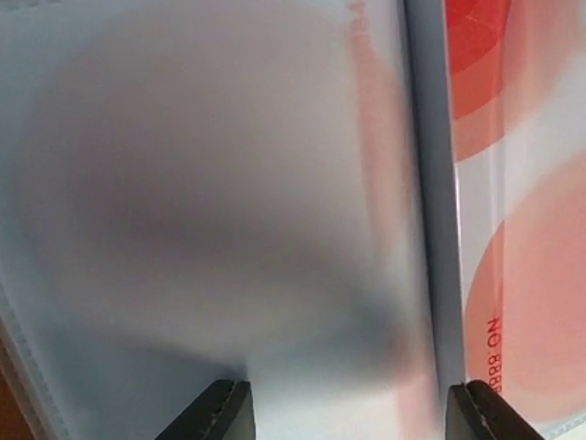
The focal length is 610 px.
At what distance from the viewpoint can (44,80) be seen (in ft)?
0.235

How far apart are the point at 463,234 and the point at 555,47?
3.1 centimetres

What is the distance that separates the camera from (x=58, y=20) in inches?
2.74

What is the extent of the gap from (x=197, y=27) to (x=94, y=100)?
0.015 meters

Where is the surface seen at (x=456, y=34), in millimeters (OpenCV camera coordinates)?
(22, -25, 81)

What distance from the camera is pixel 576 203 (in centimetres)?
9.9

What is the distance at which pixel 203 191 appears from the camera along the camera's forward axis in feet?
0.272

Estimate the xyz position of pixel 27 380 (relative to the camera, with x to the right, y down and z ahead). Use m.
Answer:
(-0.036, 0.022, 0.086)

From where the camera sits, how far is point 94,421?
92mm

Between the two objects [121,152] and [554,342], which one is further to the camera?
[554,342]

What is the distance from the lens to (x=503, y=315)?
102 mm

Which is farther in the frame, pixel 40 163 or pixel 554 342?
pixel 554 342

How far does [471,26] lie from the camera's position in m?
0.081

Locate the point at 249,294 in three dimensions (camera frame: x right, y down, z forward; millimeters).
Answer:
(-6, 11, 91)

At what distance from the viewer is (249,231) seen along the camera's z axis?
87 mm

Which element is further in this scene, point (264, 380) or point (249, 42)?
point (264, 380)

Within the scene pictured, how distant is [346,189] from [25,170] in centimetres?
4.2

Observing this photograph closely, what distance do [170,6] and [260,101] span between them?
0.016 metres

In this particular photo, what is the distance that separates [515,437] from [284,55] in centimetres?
5.5

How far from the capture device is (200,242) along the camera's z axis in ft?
0.280

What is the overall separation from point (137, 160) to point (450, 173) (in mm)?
45
